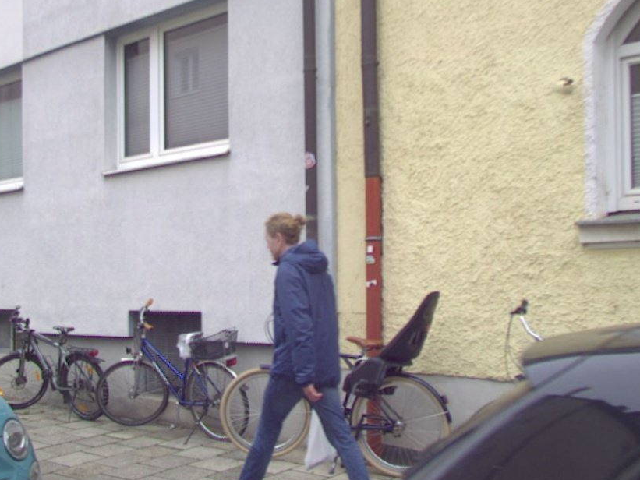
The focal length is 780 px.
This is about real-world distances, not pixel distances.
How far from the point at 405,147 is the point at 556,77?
113 cm

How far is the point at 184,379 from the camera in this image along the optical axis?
672cm

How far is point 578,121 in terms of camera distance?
5181 mm

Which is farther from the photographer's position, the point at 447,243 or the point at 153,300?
the point at 153,300

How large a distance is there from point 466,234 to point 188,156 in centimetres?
294

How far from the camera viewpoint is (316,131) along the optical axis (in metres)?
6.18

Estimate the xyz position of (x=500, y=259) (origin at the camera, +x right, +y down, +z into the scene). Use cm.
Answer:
(120, 13, 544)

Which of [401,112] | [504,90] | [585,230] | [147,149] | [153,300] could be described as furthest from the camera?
[147,149]

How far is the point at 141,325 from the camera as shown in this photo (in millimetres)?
6967

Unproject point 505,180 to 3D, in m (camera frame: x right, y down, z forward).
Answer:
(1.22, -0.38, 5.44)

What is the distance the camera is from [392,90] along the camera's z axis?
600 centimetres

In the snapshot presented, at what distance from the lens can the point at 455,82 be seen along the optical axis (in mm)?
5698

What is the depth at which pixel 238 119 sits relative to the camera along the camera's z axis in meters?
6.71

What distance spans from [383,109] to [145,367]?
307 centimetres

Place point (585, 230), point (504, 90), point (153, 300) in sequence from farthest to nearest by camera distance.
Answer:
point (153, 300) → point (504, 90) → point (585, 230)

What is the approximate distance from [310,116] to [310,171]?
1.41 feet

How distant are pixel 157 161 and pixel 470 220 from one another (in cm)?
338

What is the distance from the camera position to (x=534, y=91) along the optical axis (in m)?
5.35

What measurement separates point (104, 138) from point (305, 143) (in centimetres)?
258

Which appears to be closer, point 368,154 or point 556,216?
point 556,216

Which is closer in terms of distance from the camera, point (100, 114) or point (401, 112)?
point (401, 112)

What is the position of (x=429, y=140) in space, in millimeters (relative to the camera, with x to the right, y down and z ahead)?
(771, -690, 5792)

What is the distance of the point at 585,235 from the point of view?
16.9ft
